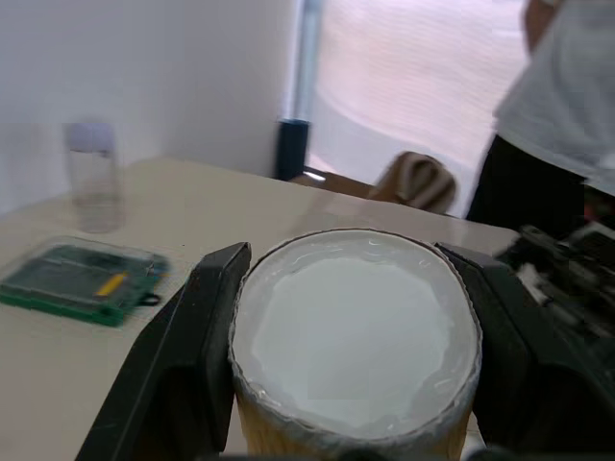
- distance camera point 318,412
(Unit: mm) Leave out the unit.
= 61
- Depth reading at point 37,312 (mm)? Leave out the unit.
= 387
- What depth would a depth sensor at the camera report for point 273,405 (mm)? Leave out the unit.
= 62
